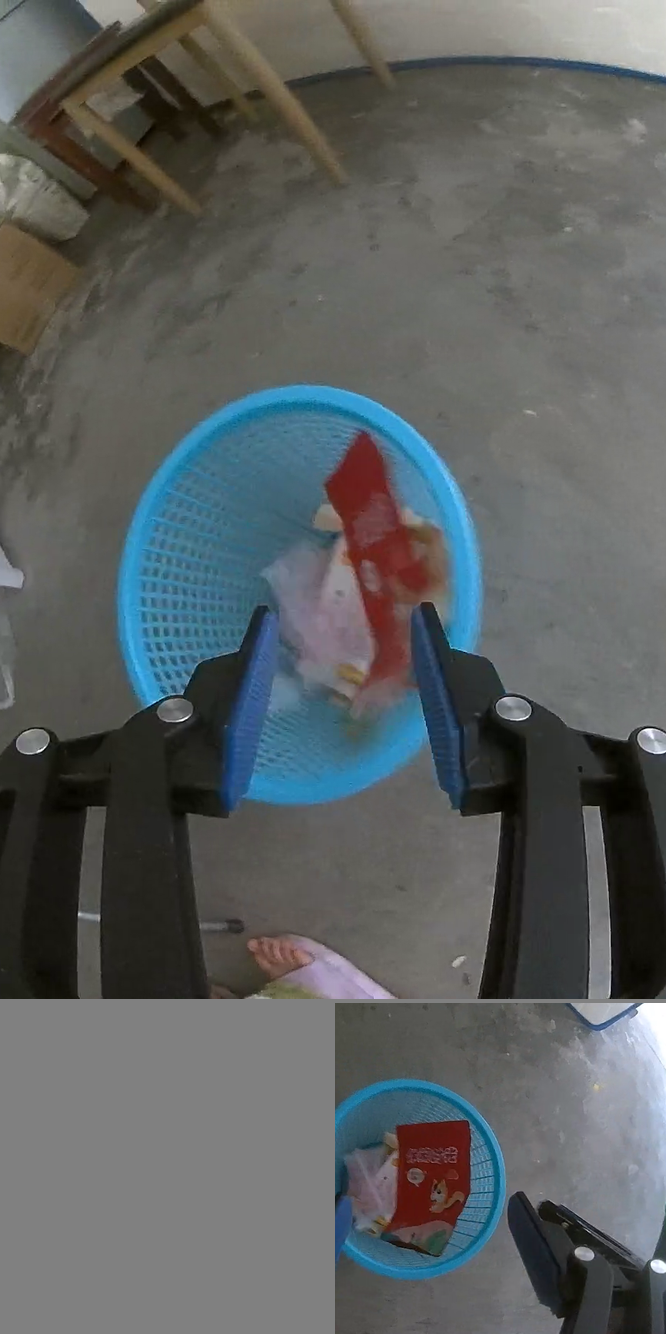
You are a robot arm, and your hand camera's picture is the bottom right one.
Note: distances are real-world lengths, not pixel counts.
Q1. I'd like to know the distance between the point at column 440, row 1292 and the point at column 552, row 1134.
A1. 510mm

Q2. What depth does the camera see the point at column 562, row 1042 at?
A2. 905mm

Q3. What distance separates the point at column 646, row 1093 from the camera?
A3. 1254mm

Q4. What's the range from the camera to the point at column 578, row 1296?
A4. 72mm

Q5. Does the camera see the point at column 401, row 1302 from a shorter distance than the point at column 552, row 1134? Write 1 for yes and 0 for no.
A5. 1

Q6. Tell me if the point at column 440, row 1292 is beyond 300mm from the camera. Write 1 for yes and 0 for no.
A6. 1

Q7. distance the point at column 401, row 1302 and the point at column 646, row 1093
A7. 1363mm

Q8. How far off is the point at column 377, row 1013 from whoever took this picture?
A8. 534mm

